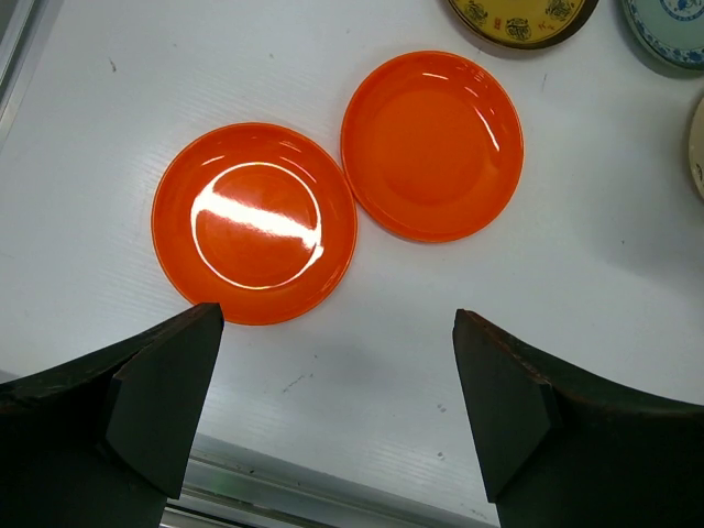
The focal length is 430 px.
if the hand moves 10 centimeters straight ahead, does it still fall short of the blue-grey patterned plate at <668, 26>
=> Yes
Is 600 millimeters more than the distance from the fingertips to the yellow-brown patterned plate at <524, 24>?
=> Yes
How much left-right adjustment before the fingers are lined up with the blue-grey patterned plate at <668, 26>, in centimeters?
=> Estimate: 28.7 centimeters right.
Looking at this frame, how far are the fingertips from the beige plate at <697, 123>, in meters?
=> It's 0.427 meters.
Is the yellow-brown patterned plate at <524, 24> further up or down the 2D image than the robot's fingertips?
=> In the 2D image, the yellow-brown patterned plate at <524, 24> appears further up.
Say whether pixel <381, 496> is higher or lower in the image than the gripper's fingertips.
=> Pixel <381, 496> is lower in the image.
